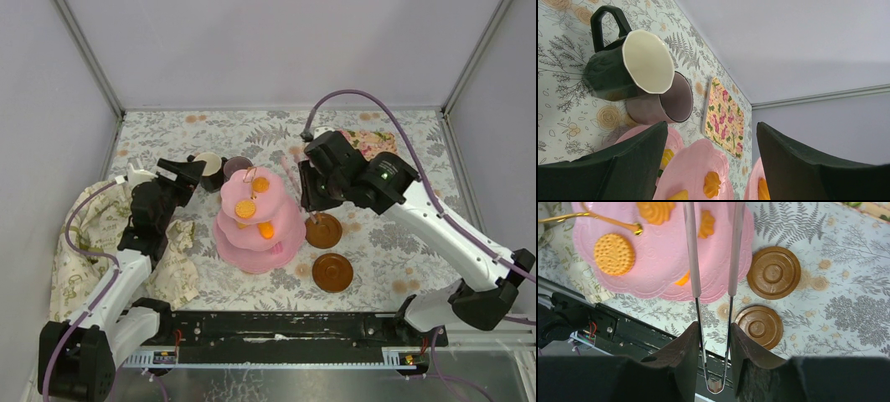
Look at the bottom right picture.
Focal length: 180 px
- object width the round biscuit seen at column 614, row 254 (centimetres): 4.9
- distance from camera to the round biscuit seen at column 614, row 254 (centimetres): 20.3
